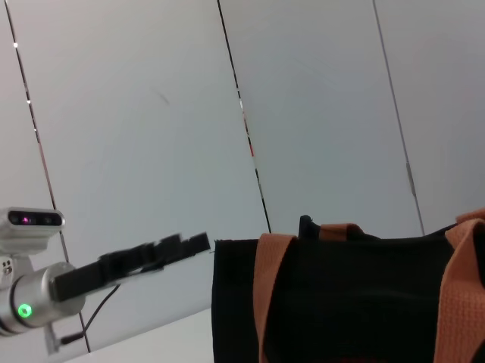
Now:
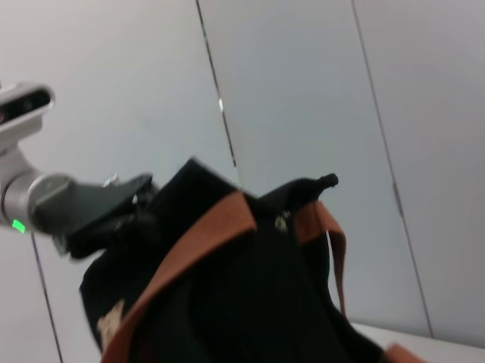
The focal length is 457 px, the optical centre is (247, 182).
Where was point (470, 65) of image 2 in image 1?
out of view
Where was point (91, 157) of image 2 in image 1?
[110, 135]
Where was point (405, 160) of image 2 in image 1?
[419, 142]
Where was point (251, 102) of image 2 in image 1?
[267, 82]
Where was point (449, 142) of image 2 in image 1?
[463, 124]
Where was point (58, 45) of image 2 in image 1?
[78, 24]
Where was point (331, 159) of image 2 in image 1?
[346, 139]
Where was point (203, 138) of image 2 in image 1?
[219, 117]
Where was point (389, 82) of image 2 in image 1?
[405, 64]
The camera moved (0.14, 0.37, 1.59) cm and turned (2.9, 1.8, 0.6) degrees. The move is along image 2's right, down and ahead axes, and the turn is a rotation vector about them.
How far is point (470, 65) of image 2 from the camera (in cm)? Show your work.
Same point in image 1: out of view, so can't triangulate
Depth ≈ 52.4 cm
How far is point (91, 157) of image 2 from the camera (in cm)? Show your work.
Same point in image 1: (110, 135)
Lens distortion: small
Without the rotation = (110, 135) rotated by (-2.9, -1.8, -0.6) degrees = (94, 159)
Shift in x = 94 − 91 = 3 px, too small to triangulate
Depth ≈ 85.2 cm
